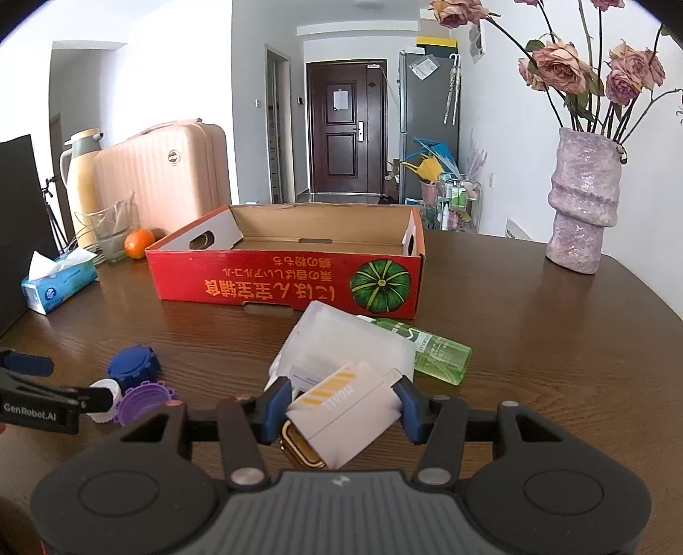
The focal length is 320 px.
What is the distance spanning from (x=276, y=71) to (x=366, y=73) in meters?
1.318

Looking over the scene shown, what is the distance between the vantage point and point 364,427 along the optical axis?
4.41 inches

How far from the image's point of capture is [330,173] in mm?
4569

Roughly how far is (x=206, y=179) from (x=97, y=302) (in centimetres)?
30.4

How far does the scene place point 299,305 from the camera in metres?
0.339

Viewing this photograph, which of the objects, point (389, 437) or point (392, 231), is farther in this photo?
point (392, 231)

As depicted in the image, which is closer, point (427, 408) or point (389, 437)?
point (427, 408)

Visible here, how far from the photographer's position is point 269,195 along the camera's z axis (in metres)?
3.445

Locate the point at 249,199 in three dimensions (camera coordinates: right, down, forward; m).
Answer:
(-0.930, -1.089, 2.952)

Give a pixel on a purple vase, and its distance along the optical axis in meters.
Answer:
[581,205], 0.382 meters

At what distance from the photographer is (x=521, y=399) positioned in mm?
222

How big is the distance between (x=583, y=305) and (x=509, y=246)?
0.218m

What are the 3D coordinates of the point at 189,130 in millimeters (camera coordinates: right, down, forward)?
(-276, -321, 459)

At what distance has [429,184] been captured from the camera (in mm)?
2421

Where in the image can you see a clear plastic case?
[342, 342]

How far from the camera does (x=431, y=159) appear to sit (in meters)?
2.376

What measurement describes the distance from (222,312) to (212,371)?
0.099 meters

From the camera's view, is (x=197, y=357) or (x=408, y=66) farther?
(x=408, y=66)

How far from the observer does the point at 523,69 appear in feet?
1.211
